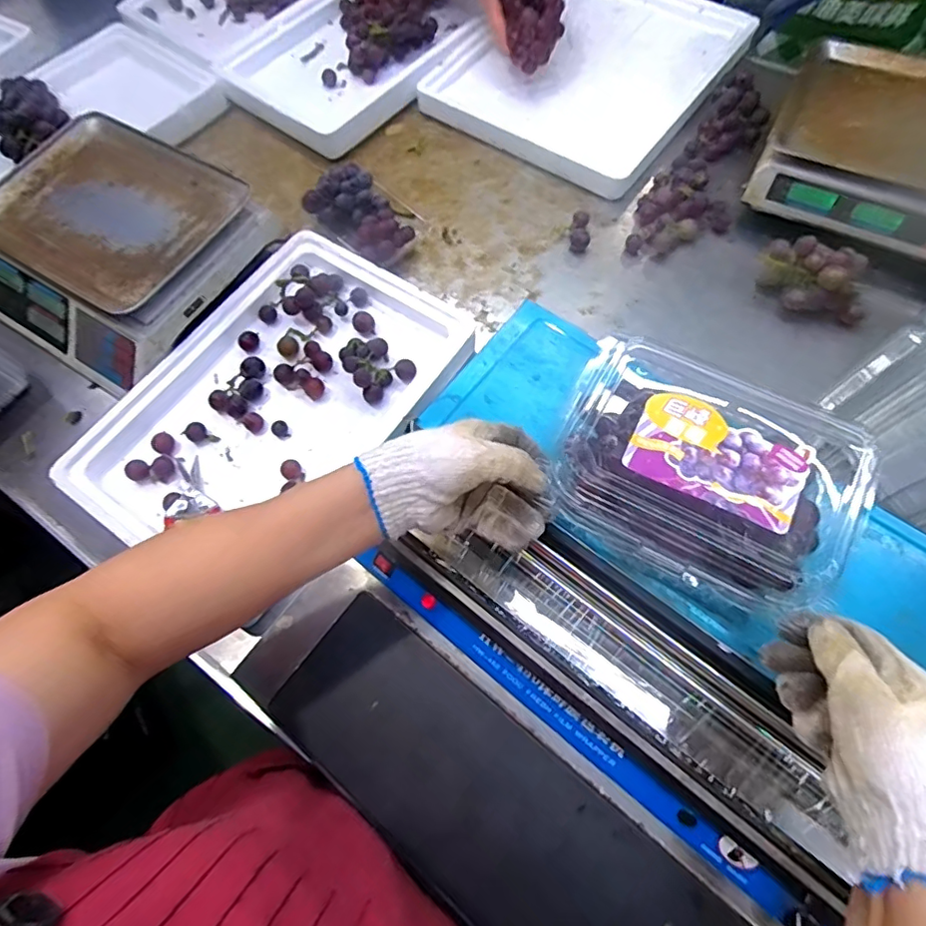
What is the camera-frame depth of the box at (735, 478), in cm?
39.0
